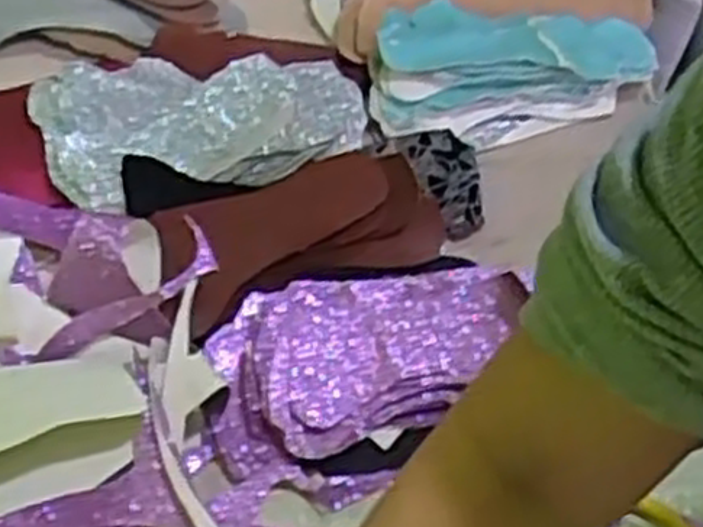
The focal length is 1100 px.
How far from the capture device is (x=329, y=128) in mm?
767

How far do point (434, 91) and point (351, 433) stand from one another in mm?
278

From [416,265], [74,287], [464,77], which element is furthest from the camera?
[464,77]

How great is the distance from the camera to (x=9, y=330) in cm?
63.2

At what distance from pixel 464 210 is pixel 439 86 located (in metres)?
0.103

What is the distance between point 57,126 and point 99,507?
0.274 metres

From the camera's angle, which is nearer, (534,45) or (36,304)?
(36,304)

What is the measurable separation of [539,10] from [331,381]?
378mm

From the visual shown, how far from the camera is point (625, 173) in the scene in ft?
1.161

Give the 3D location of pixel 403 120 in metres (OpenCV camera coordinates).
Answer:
(0.036, -0.100, 0.774)

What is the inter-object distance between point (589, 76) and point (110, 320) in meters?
0.387

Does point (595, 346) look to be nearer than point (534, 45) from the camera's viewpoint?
Yes

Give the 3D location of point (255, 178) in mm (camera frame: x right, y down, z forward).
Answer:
(-64, -57, 739)

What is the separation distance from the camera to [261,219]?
2.325 ft

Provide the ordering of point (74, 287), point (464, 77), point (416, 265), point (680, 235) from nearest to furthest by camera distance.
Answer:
point (680, 235) < point (74, 287) < point (416, 265) < point (464, 77)

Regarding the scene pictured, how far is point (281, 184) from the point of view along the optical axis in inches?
27.80

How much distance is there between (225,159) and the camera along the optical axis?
732 millimetres

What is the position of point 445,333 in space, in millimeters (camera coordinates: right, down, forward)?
(53, 40, 632)

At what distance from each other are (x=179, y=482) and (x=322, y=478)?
0.265ft

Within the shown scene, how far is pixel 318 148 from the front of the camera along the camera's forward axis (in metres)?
0.749

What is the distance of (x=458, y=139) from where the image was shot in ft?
2.563

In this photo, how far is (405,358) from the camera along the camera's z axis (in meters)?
0.627
